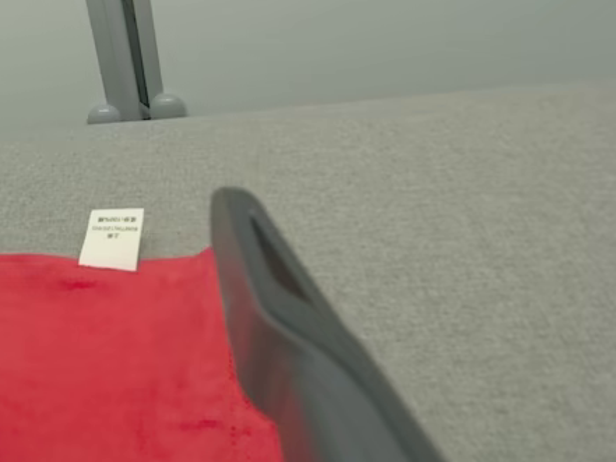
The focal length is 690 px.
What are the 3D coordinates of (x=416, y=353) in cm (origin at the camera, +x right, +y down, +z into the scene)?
(3.5, 4.2, 26.5)

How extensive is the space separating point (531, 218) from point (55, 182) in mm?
233

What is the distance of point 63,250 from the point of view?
308 millimetres

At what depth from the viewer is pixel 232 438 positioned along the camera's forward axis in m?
0.23

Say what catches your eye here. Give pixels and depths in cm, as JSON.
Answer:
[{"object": "garment", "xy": [32, 413], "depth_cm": 22.9}]

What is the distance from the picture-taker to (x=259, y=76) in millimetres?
732

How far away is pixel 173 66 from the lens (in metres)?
0.72

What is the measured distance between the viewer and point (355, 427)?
7.5cm

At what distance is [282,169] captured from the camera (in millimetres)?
373

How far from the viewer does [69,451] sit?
220 mm

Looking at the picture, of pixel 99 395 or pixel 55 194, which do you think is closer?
pixel 99 395

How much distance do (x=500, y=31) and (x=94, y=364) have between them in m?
0.59

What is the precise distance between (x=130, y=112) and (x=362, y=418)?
700 millimetres

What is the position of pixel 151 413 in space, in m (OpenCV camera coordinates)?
(-0.052, 0.062, 0.233)

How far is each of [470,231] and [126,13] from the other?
486 mm

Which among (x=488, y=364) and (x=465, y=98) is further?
(x=465, y=98)

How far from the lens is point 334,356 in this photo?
0.269 ft

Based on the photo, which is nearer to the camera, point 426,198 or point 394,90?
point 426,198
